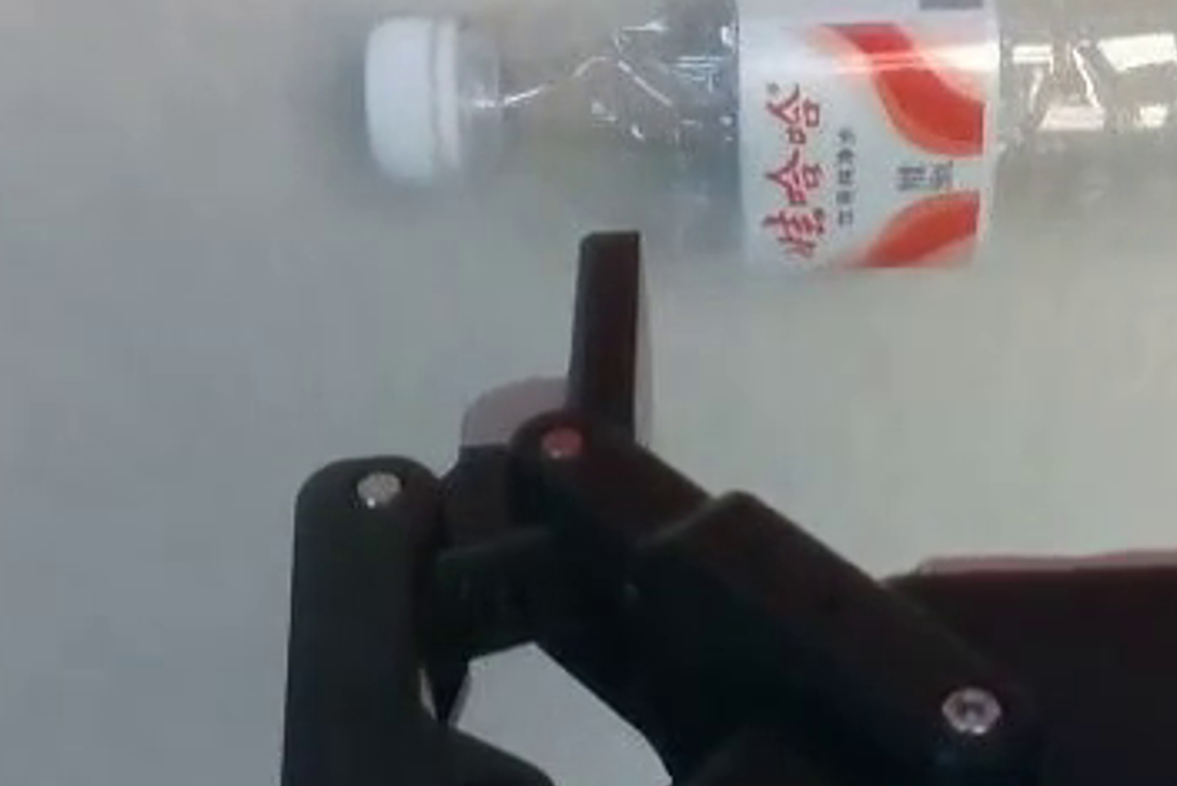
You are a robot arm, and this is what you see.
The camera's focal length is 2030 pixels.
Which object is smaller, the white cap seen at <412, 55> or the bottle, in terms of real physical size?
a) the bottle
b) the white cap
b)
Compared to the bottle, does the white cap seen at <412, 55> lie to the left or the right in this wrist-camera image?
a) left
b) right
a)
